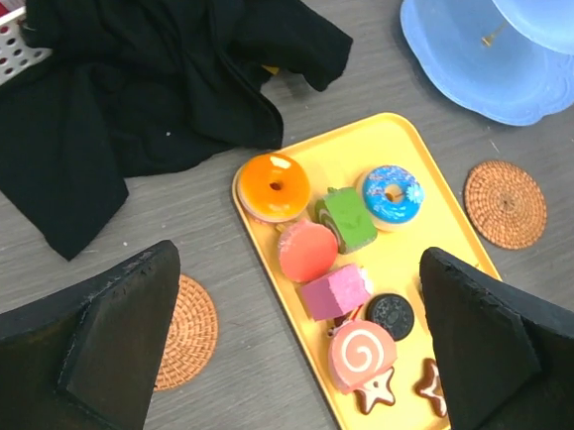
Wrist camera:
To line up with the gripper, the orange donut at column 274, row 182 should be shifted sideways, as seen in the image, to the right.
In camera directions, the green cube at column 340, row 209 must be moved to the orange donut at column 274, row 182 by 61 mm left, 25 mm up and 19 mm forward.
